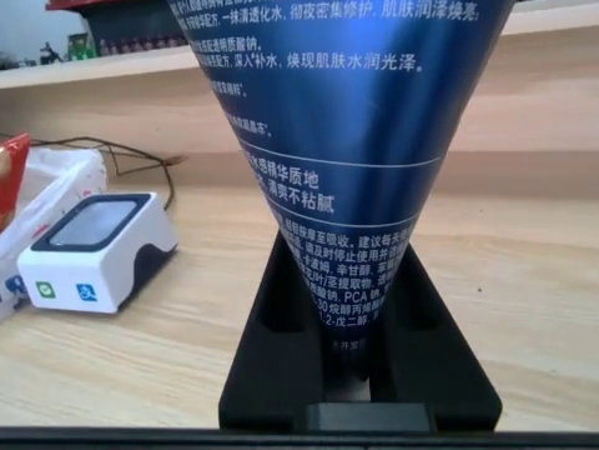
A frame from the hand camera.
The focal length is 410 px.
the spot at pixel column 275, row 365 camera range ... 7.4 centimetres.
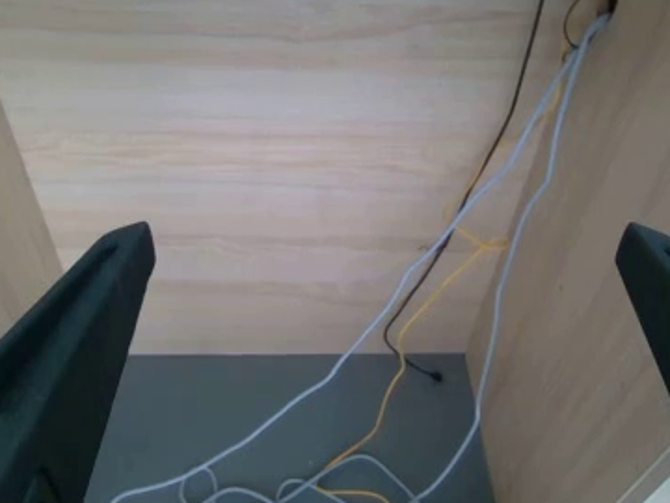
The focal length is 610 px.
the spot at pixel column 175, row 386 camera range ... 111.8 centimetres.
